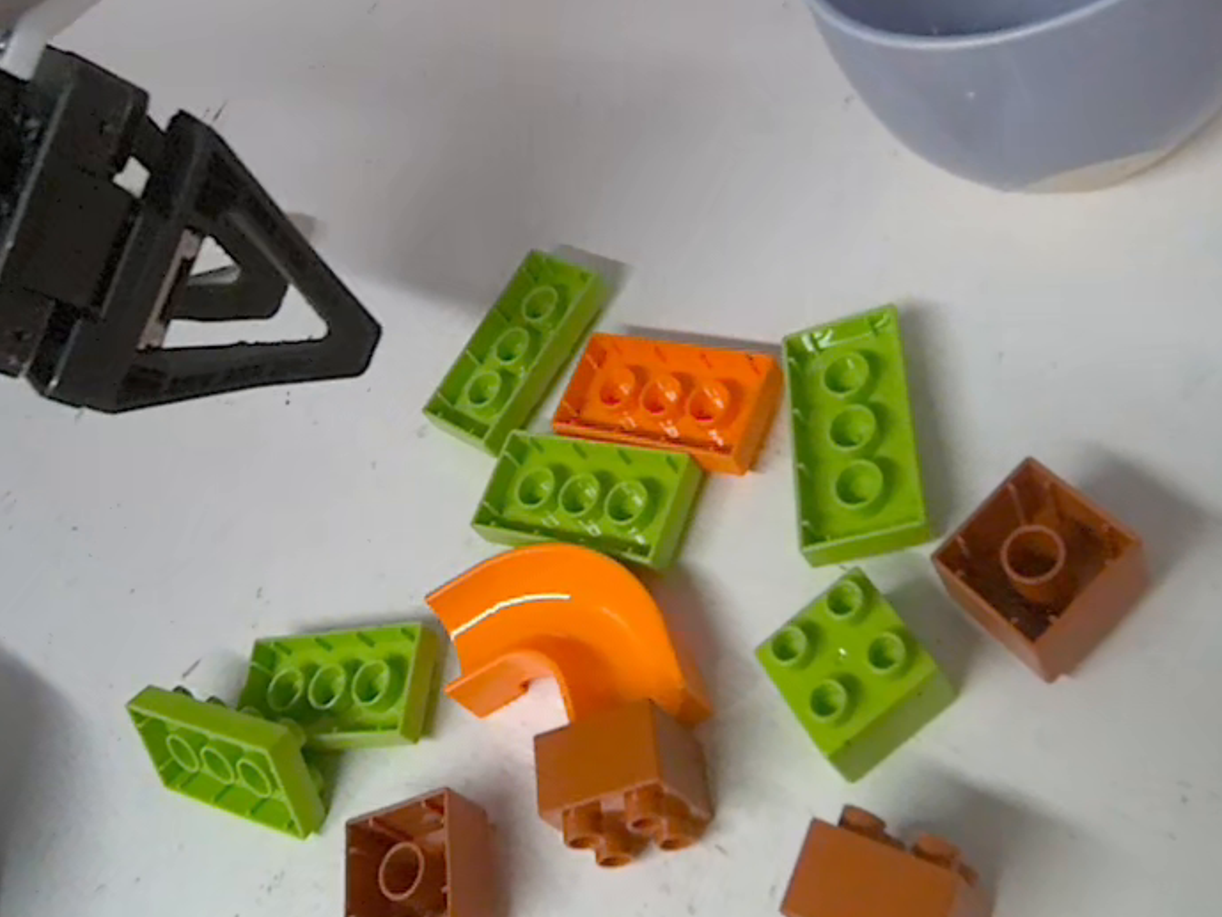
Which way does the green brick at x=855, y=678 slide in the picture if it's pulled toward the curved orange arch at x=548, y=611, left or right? left
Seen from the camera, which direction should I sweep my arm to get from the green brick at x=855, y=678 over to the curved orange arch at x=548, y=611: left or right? left
